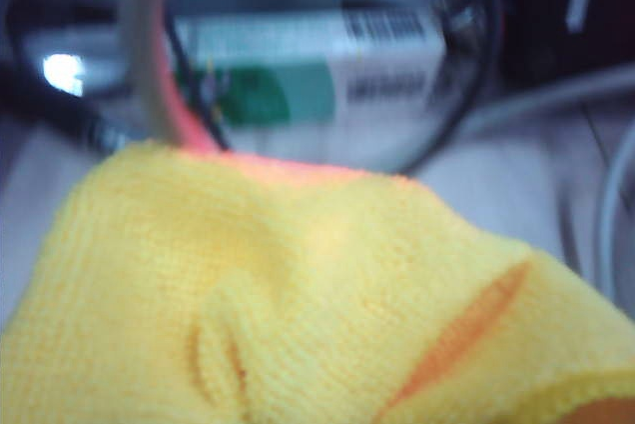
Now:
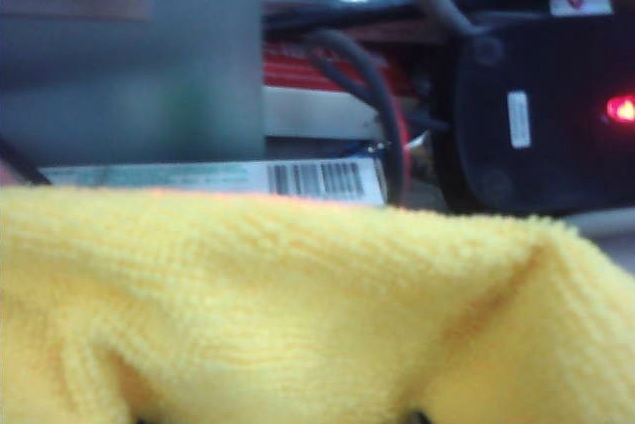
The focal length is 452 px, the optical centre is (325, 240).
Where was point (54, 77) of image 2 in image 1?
out of view
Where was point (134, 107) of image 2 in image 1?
out of view
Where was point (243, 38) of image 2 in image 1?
out of view
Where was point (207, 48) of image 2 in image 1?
out of view
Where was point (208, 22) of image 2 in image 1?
out of view
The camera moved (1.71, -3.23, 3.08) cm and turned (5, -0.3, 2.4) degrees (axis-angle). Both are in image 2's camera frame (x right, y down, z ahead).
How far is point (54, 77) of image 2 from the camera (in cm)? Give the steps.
Match in image 1: out of view, so can't triangulate
Depth: about 10.4 cm
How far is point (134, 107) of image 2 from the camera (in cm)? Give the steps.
Match in image 1: out of view, so can't triangulate
Depth: about 11.1 cm
